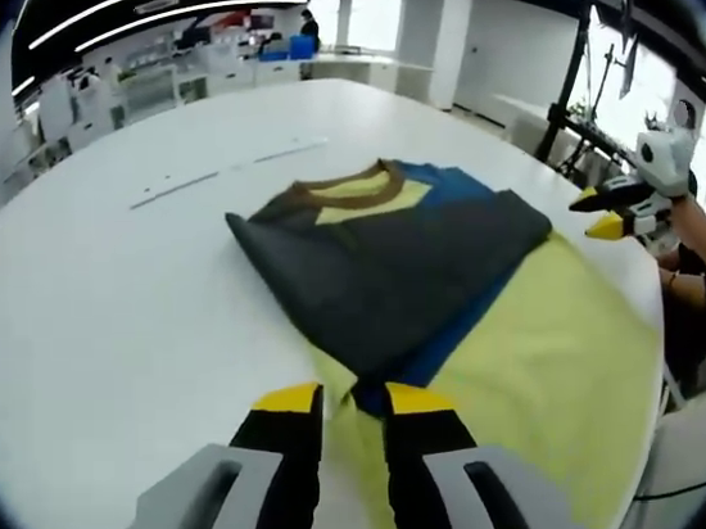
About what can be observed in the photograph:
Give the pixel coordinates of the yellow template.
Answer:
(546,379)

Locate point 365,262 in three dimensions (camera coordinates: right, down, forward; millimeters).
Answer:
(9, -2, 208)

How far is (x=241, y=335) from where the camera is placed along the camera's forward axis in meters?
0.16

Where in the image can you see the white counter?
(95, 315)

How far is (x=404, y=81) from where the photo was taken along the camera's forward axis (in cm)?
345.1

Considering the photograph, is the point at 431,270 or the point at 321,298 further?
the point at 431,270

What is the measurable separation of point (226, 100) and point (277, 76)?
1676 millimetres

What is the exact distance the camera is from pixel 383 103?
2.007 feet

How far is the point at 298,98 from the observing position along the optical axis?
0.60 meters

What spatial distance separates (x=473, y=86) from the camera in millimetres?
3644

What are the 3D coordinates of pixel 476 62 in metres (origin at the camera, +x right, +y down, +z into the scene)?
(2.093, -3.433, 3.322)

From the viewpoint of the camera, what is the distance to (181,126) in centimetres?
45.4

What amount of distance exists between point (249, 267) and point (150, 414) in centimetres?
13.4

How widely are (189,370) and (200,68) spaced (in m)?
2.48

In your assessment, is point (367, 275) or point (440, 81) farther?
point (440, 81)

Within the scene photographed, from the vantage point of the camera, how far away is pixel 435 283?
19.9 cm

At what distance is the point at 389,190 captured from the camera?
0.948 feet

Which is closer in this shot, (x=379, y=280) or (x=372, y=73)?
(x=379, y=280)

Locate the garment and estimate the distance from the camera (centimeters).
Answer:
(398,275), 20.1 centimeters

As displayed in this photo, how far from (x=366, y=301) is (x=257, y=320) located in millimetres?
75
